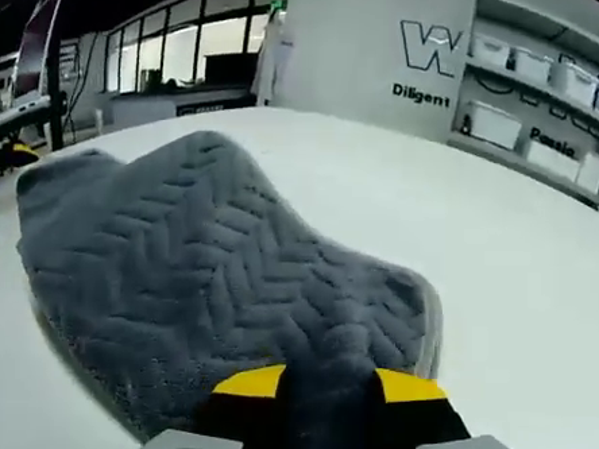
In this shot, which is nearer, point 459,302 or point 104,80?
point 459,302

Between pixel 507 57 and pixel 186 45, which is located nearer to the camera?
pixel 507 57

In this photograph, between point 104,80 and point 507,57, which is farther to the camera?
point 104,80

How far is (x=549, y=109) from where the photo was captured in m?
1.549

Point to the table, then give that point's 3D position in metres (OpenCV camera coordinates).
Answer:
(551, 282), at (0.248, 0.054, 0.197)

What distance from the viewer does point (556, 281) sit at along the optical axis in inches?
7.85

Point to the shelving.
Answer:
(564,92)

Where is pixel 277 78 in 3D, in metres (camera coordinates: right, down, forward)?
(-0.230, -1.378, 2.450)

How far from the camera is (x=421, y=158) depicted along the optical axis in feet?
1.808

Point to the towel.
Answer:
[200,268]

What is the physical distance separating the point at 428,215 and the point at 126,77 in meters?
6.827

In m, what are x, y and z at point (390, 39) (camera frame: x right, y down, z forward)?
(0.763, -1.658, 2.055)

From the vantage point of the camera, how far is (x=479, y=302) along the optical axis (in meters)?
0.172

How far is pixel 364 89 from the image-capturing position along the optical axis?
2.349 metres

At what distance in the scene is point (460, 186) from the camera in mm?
414

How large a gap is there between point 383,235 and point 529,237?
0.220 meters

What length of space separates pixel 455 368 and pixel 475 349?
2.3 centimetres

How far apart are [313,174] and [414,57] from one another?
2.375 m

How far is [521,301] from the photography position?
6.84 inches

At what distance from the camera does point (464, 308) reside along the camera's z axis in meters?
0.167
